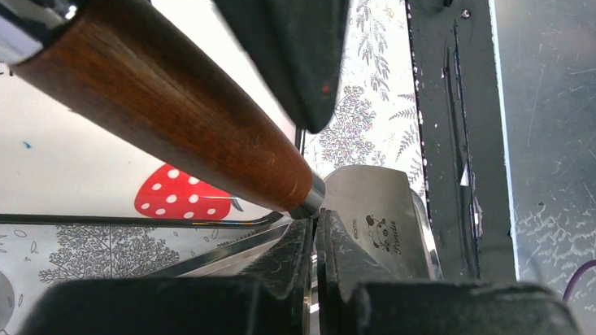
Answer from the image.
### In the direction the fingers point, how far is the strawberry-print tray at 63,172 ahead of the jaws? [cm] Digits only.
7.9

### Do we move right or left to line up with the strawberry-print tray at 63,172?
left

